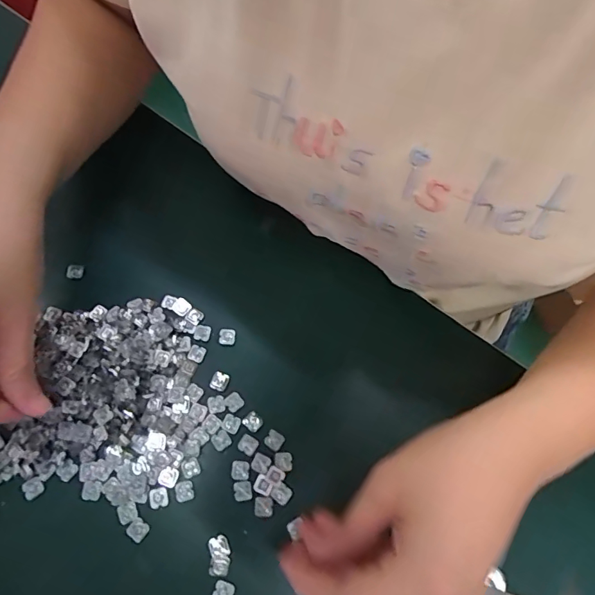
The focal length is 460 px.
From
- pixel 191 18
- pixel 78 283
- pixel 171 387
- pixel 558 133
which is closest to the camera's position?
pixel 558 133

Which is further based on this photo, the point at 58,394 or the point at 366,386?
the point at 366,386

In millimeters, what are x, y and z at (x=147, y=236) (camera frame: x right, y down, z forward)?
(-112, -45, 345)

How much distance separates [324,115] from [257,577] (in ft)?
0.809

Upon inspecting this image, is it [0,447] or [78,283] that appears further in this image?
[78,283]

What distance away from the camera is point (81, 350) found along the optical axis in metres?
0.292

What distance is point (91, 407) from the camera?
28.0cm

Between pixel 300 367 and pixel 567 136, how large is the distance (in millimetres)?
205

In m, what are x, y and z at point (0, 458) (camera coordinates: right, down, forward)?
(-0.171, 0.093, 0.269)

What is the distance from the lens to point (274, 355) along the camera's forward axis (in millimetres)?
315

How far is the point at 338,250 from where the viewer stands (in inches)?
13.55

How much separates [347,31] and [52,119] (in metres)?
0.177

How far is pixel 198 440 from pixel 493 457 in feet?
0.545

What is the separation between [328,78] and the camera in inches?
8.20

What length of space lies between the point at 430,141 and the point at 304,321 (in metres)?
0.164

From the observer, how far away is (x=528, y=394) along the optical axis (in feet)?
0.753

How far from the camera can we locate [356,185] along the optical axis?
239mm

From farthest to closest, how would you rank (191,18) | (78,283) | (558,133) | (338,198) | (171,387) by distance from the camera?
(78,283) → (171,387) → (338,198) → (191,18) → (558,133)

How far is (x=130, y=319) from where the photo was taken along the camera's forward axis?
1.000 feet

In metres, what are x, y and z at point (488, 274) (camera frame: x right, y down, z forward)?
(0.100, -0.012, 0.242)

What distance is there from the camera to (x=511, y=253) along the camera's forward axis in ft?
0.723

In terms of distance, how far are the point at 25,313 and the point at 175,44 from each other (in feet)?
0.516

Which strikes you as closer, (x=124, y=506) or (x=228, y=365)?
(x=124, y=506)
